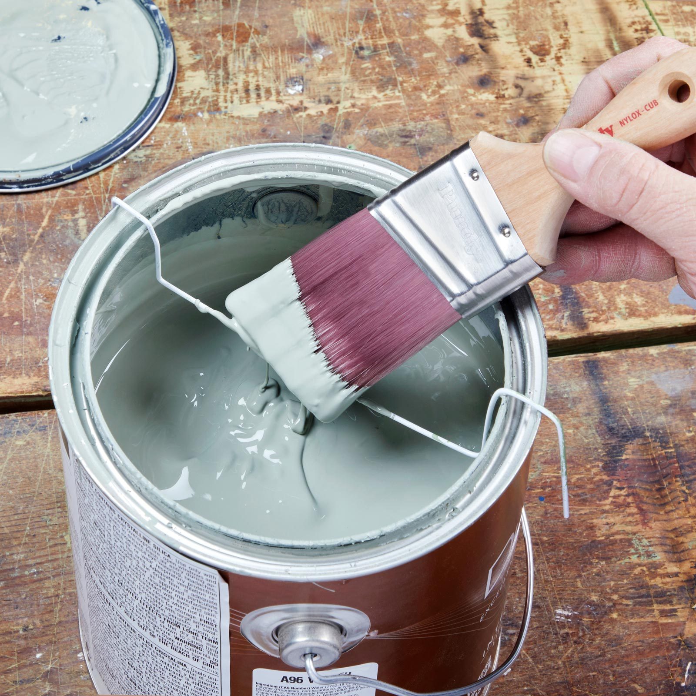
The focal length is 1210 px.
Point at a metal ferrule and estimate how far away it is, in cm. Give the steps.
Location: (458, 232)
Endpoints: (413, 177), (506, 294)
Span in the image = sqrt((506 - 413)^2 + (294 - 177)^2) = 149 px
Actual span: about 5.1 cm
Depth = focal length * actual span / span in the image = 1210 * 5.1 / 149 = 41.4 cm
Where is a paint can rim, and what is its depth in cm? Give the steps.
Location: (254, 550)
Endpoints: (69, 269), (487, 509)
Span in the image = sqrt((487 - 69)^2 + (509 - 269)^2) = 482 px
Actual span: about 15.2 cm
Depth = focal length * actual span / span in the image = 1210 * 15.2 / 482 = 38.2 cm
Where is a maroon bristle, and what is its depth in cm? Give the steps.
Location: (367, 299)
Endpoints: (329, 231), (403, 360)
Span in the image = sqrt((403 - 329)^2 + (360 - 231)^2) = 149 px
Actual span: about 5.2 cm
Depth = focal length * actual span / span in the image = 1210 * 5.2 / 149 = 42.2 cm
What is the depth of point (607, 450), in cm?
54.9
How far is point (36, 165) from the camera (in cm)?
58.0
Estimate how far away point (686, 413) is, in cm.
55.7
